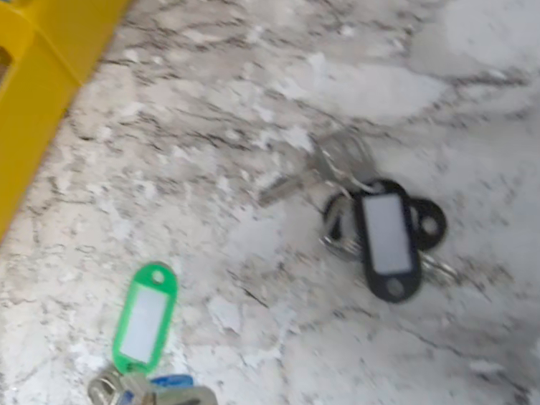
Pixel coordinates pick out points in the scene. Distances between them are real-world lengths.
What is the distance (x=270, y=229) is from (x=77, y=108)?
0.366 feet

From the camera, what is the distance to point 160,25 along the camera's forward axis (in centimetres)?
24.1

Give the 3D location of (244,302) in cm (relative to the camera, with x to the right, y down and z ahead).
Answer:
(-1.3, 4.1, 22.4)

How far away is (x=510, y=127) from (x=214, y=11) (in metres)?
0.140

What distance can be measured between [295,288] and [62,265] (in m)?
0.108

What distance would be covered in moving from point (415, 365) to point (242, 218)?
3.46 inches

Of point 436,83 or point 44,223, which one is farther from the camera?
point 436,83

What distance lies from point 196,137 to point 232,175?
0.025 m

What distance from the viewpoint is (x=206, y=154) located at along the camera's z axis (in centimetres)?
23.3

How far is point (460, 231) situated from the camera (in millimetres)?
236

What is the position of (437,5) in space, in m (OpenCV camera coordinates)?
(0.073, -0.086, 0.252)

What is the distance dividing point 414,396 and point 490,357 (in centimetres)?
3.3

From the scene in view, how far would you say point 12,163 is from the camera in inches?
7.66

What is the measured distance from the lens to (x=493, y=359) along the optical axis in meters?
0.228

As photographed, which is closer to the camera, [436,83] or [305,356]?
[305,356]

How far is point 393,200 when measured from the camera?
229mm

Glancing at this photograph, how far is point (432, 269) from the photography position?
0.762 ft

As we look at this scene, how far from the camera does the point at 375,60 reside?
24.5 cm

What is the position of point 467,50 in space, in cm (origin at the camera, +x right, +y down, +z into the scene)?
(8.4, -6.5, 24.9)

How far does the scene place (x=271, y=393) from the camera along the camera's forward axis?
8.62 inches
